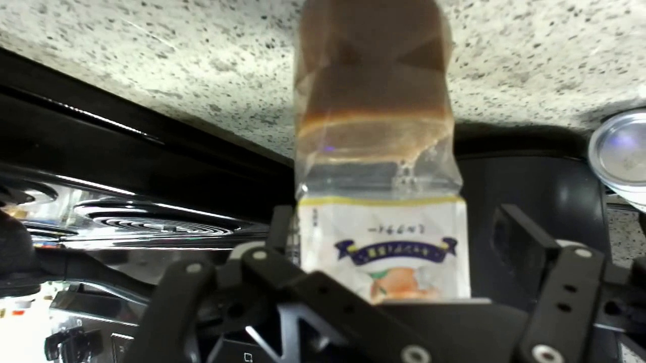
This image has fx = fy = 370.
**Question:** The bottle located at (x=376, y=136) from the point at (x=274, y=246), distance? Tell me briefly.
**Answer:** Straight line: 5.7cm.

**Question:** For this image, determine the depth of the bottle located at (x=376, y=136). Answer in a sentence.
**Answer:** The camera is 14.3cm from the bottle located at (x=376, y=136).

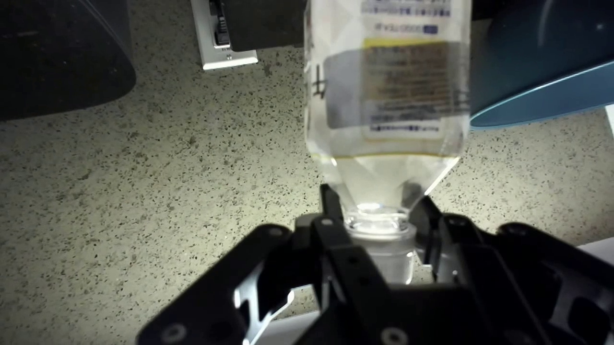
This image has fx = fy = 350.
**Question:** The point at (x=404, y=205) from the bottle located at (x=387, y=143), distance? Tell me briefly.
**Answer:** Straight line: 3.0cm.

**Question:** For this image, determine the depth of the bottle located at (x=387, y=143). Answer in a sentence.
**Answer:** The camera is 13.6cm from the bottle located at (x=387, y=143).

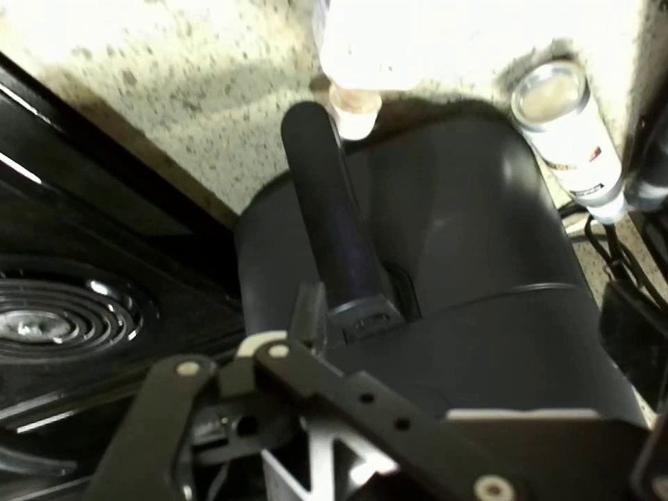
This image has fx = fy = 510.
**Question:** The point at (x=572, y=129) from the bottle located at (x=370, y=48), distance? Tell me briefly.
**Answer:** Straight line: 17.3cm.

**Question:** For this image, determine the depth of the white container located at (x=573, y=138). Answer in a sentence.
**Answer:** The camera is 34.9cm from the white container located at (x=573, y=138).

